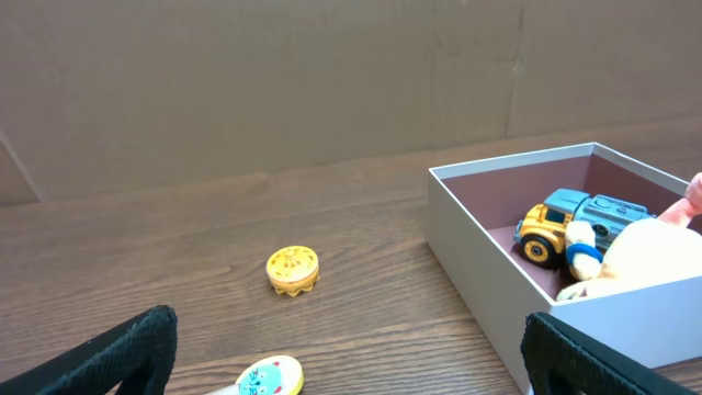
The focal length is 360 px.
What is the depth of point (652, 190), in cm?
32.2
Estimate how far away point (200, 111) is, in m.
0.54
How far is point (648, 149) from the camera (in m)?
0.56
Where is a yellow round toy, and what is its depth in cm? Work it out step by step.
Pixel: (293, 263)
Opposite edges: (268, 277), (317, 263)
Size in the image = √((317 - 268)² + (277 - 263)²) = 51 px
Physical size ≈ 4.7 cm
Distance = focal length × physical size / size in the image = 360 × 4.7 / 51 = 33.2 cm
